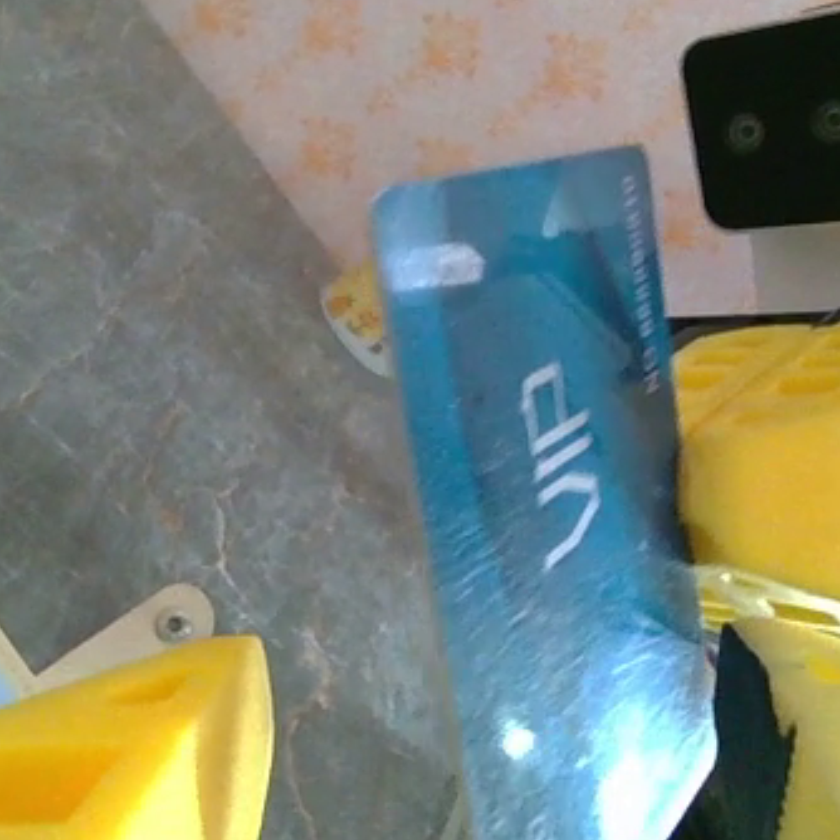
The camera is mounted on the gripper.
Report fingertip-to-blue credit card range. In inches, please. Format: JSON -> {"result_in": 1.5}
